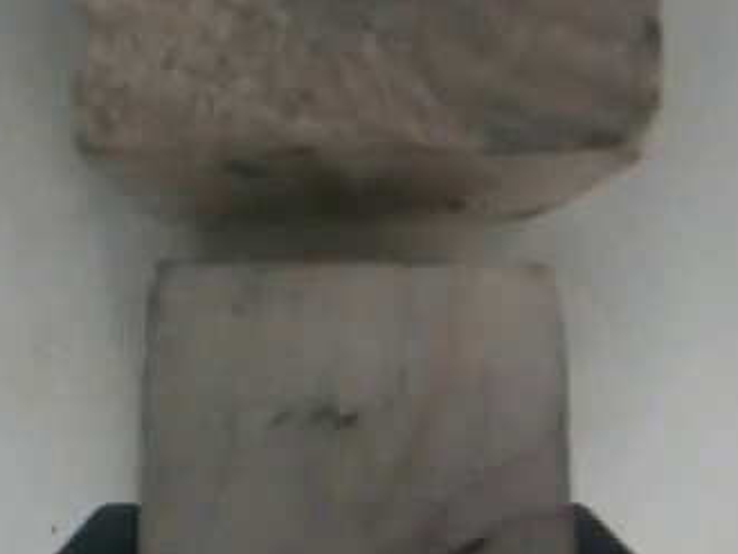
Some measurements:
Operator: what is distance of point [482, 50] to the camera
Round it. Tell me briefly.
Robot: Its depth is about 8 centimetres.
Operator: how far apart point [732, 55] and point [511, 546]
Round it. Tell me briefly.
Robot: Somewhere around 8 centimetres.
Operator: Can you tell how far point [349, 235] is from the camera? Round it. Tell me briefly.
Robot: Maybe 14 centimetres.
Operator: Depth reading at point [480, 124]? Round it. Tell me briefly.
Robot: About 8 centimetres.
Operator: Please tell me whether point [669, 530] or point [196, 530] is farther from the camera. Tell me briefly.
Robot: Point [669, 530], by depth.
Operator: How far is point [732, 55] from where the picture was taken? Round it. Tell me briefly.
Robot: That's 15 centimetres.
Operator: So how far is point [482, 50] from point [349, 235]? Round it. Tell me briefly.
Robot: 6 centimetres
